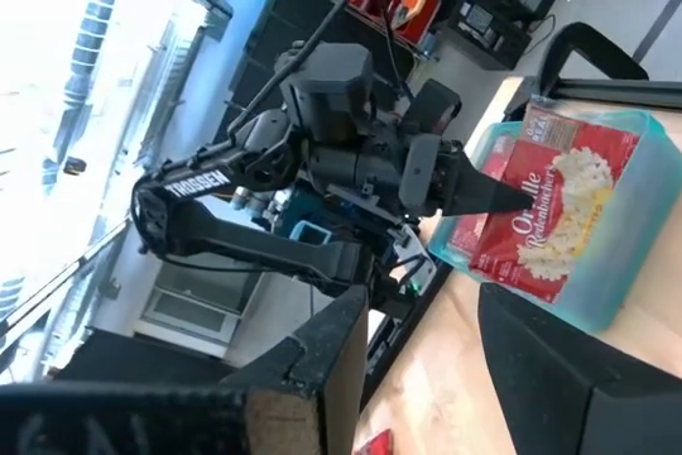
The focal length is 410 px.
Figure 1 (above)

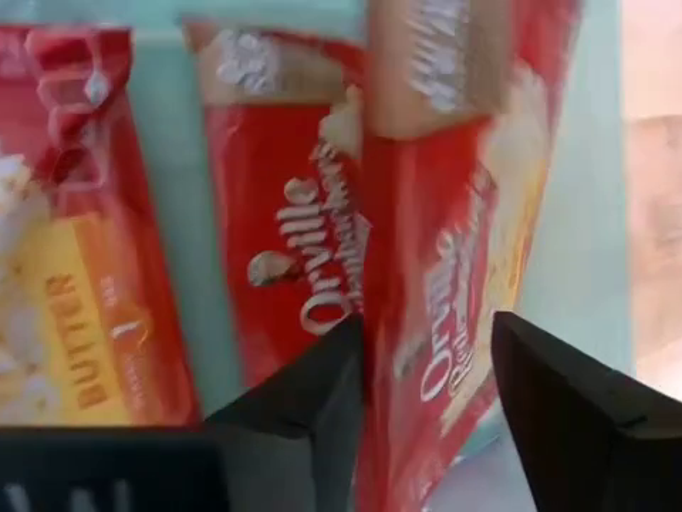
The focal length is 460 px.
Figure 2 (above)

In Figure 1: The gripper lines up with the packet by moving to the right.
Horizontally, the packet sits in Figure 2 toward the left.
